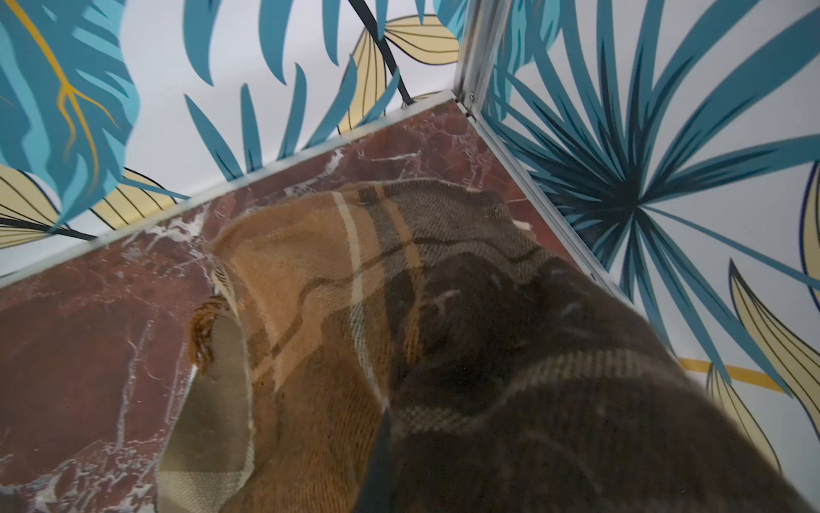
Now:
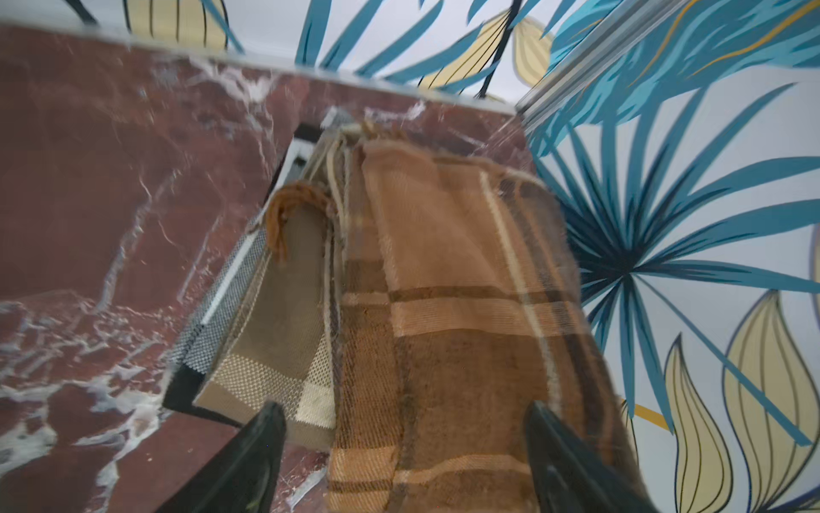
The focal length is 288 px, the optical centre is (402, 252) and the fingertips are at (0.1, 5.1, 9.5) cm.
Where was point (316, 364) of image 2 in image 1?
[249, 452]
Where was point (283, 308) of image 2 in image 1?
[211, 414]
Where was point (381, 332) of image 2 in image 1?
[269, 394]
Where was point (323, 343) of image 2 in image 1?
[253, 429]
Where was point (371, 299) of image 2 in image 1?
[265, 366]
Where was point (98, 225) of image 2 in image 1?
[107, 386]
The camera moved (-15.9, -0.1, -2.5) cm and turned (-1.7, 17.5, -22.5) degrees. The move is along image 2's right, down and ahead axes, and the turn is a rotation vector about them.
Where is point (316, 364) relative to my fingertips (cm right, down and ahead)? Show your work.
Same point in image 1: (249, 452)
Lens distortion: small
With the camera's turn undone = (249, 452) rotated by (1.7, -17.5, 22.5) degrees = (23, 385)
Parallax in x = 23 − 316 = -293 px
Pixels from centre = 23 − 402 = -379 px
Depth = (focal length × move right − pixels from centre × move ahead) / parallax = (288 × (-15.9) − (-379) × (-2.5)) / (-293) = (-4579.2 − 947.5) / (-293) = -5526.7 / (-293) = 18.9 cm
Right of the camera ≈ -5.7 cm
Down from the camera ≈ 6.8 cm
From the fingertips = (right, down, depth) − fingertips = (-5.7, 6.8, 18.9) − (0.1, 5.1, 9.5) = (-5.8, 1.7, 9.4) cm
Would the fingertips close on that exact spot? no
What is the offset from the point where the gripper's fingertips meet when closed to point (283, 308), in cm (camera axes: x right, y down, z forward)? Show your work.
Same point in image 1: (211, 414)
Lens distortion: small
With the camera's turn undone = (211, 414) rotated by (1.7, -17.5, 22.5) degrees = (-21, 324)
Parallax in x = -21 − 283 = -304 px
Pixels from centre = -21 − 402 = -423 px
Depth = (focal length × move right − pixels from centre × move ahead) / parallax = (288 × (-15.9) − (-423) × (-2.5)) / (-304) = (-4579.2 − 1057.5) / (-304) = -5636.7 / (-304) = 18.5 cm
Right of the camera ≈ -7.7 cm
Down from the camera ≈ 3.4 cm
From the fingertips = (right, down, depth) − fingertips = (-7.7, 3.4, 18.5) − (0.1, 5.1, 9.5) = (-7.8, -1.7, 9.0) cm
Would the fingertips close on that exact spot? no
